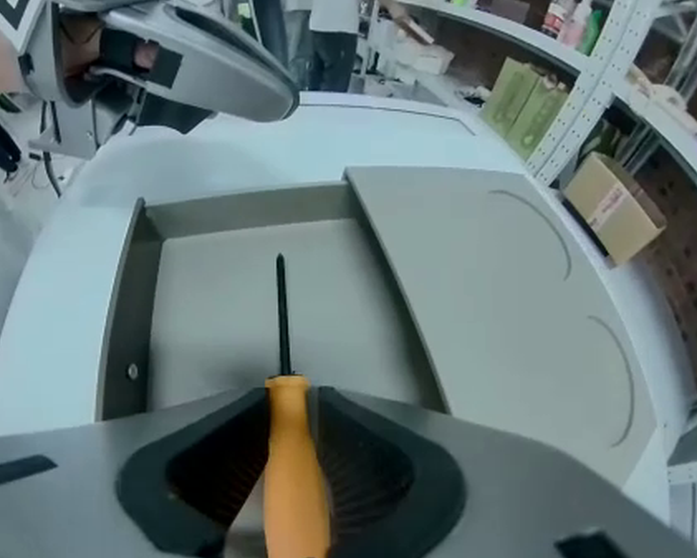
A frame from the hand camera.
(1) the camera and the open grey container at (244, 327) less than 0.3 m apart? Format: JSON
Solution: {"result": true}
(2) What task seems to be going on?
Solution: A gripper seems to be putting a tool into a box or taking it out.
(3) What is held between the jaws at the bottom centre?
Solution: A screwdriver with an orange handle
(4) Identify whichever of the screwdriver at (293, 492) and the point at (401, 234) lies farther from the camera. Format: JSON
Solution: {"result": "point at (401, 234)"}
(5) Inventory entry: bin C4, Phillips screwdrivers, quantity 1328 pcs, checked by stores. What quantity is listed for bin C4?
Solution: The listed quantity is 1328 pcs.
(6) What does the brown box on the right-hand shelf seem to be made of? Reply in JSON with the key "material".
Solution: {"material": "cardboard"}
